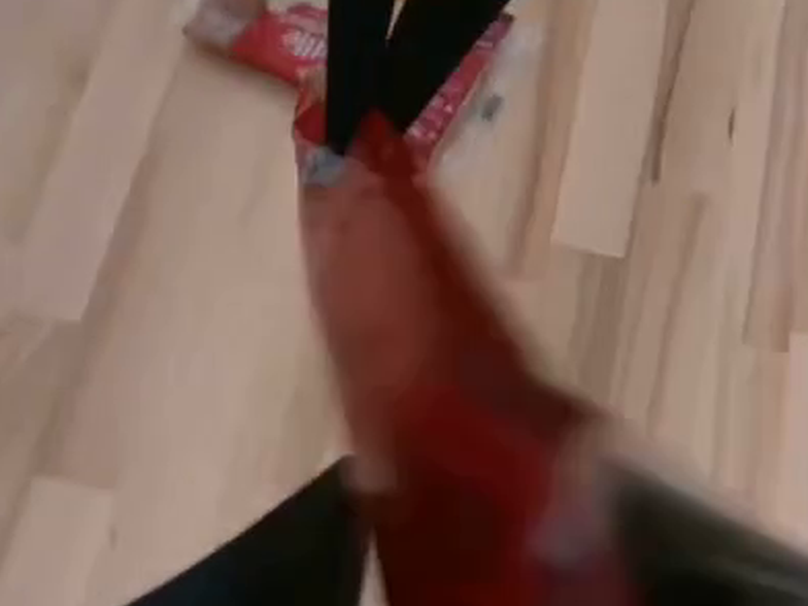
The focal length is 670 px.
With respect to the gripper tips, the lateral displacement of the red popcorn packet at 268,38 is 9.9 cm to the left.
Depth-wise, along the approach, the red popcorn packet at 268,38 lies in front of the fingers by 33.0 cm.
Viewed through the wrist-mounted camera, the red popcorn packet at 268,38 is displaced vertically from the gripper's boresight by 9.8 cm up.
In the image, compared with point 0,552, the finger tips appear higher.
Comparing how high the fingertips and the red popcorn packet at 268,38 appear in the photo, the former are lower.
